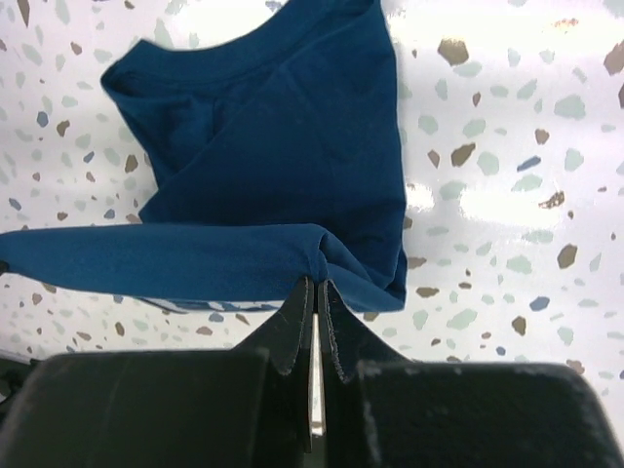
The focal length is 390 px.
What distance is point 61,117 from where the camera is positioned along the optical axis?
0.348 meters

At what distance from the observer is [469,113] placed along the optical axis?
26.7cm

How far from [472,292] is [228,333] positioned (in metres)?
0.249

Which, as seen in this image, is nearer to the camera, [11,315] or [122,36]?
[122,36]

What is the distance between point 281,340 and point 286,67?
9.53 inches

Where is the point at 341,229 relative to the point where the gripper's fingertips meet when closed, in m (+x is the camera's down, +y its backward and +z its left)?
(-0.026, -0.164, -0.019)

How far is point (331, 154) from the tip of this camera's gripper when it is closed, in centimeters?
17.0

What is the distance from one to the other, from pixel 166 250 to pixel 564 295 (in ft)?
0.978

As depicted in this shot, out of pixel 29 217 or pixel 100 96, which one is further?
pixel 29 217

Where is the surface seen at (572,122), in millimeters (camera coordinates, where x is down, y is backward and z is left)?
(-79, -254, -170)

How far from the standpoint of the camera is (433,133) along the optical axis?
0.279m

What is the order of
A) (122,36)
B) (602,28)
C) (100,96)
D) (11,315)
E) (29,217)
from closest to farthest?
(602,28) < (122,36) < (100,96) < (29,217) < (11,315)

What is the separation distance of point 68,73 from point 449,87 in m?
0.317

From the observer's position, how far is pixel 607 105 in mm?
246

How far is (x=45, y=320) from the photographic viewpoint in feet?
1.567

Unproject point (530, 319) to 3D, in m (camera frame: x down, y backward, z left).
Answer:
(0.067, -0.320, -0.178)

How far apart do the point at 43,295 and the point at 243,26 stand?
40.0cm

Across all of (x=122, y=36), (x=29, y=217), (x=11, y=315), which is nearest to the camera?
(x=122, y=36)

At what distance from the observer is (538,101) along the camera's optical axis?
0.254 m

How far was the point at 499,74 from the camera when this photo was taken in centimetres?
25.3

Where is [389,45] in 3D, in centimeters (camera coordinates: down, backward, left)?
(-13.1, -25.7, -4.7)

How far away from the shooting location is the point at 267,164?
1.014ft

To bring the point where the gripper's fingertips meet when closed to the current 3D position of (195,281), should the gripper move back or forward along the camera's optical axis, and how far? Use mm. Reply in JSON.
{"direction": "forward", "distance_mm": 31}

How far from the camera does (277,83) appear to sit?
28.3 centimetres

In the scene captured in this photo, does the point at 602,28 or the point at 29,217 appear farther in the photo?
the point at 29,217

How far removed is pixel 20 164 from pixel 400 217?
378mm

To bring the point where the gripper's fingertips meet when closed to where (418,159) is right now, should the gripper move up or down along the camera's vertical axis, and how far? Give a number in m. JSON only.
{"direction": "up", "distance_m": 0.079}
